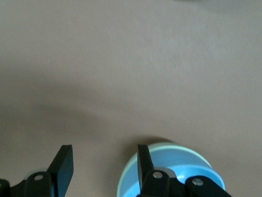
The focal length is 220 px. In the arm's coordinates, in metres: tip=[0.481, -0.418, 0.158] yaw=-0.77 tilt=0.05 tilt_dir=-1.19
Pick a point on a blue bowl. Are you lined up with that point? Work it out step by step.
Blue bowl: at (185, 169)
Where the gripper would land: (107, 102)
Gap right in the picture: about 0.087 m
Gap up in the picture: about -0.056 m
Picture right, in the arm's axes = (cos(yaw), sin(yaw)) = (cos(-0.77), sin(-0.77)) = (0.718, -0.696)
Picture up, in the arm's axes = (-sin(yaw), cos(yaw)) = (0.696, 0.718)
Move = gap right * picture right + gap up * picture up = 0.087 * (0.718, -0.696) + (-0.056) * (0.696, 0.718) = (0.023, -0.101) m
Target = tip + move = (0.481, -0.418) + (0.023, -0.101) = (0.504, -0.519) m
Length of the move = sqrt(0.023^2 + (-0.101)^2) = 0.104 m
Lined up (within 0.02 m)? 0.104 >= 0.02, so no
